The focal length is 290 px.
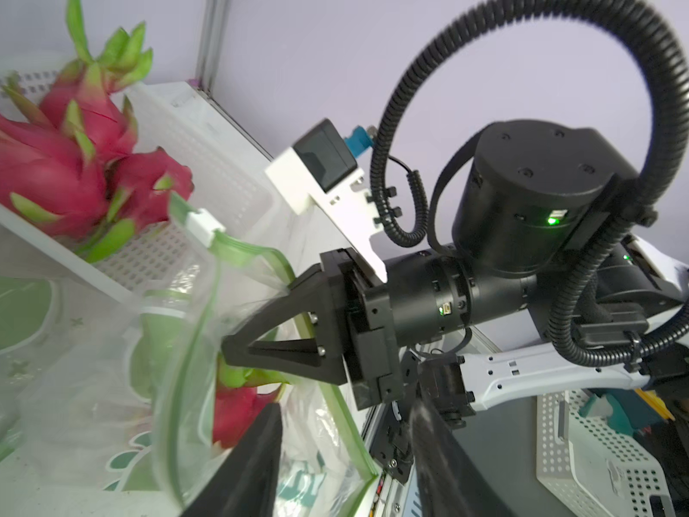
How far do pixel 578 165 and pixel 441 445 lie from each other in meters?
0.133

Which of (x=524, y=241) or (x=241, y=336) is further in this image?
(x=241, y=336)

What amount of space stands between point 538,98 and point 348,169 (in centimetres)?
48.3

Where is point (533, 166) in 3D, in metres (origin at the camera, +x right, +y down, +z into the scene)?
(0.088, -0.040, 0.132)

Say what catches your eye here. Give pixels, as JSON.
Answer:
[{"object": "white slider", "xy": [204, 226]}]

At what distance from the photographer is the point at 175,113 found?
1.492ft

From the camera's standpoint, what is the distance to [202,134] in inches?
18.20

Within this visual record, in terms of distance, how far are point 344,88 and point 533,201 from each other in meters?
0.562

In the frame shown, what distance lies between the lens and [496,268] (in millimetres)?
161

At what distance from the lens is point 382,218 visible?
0.614ft

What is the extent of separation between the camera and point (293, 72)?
623mm

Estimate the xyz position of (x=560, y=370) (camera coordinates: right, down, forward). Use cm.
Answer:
(27.1, 13.1, 35.8)

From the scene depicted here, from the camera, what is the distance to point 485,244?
0.155 meters

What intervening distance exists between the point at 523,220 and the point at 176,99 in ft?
2.385

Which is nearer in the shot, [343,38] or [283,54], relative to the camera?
[343,38]

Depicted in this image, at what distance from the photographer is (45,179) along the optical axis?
300 mm

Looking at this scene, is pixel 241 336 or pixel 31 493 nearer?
pixel 241 336

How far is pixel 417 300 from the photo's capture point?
7.01 inches
